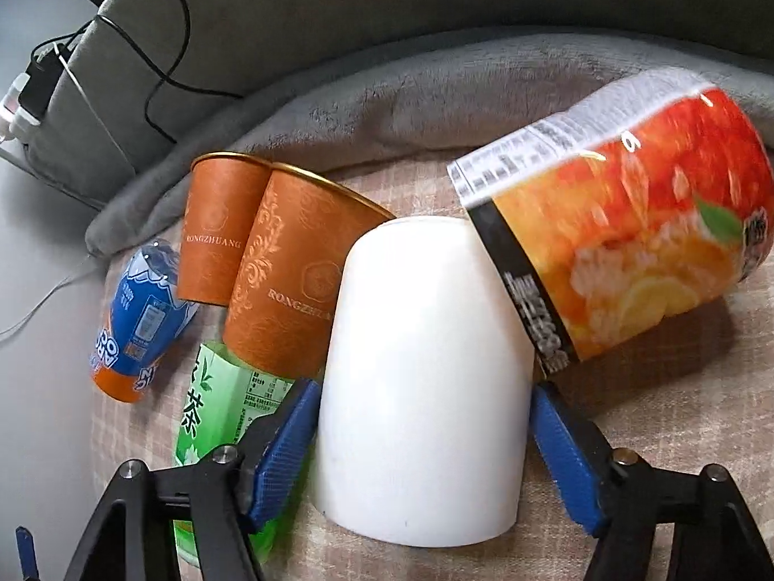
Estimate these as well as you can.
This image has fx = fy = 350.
Which side of the orange juice bottle @ (636, 242) is the white cup not on, right or left?
[A] left [B] right
-> B
To crop the white cup out of this picture while leaving the orange juice bottle @ (636, 242) in, which edge, right or left, should the crop come from?
[A] right [B] left
-> B
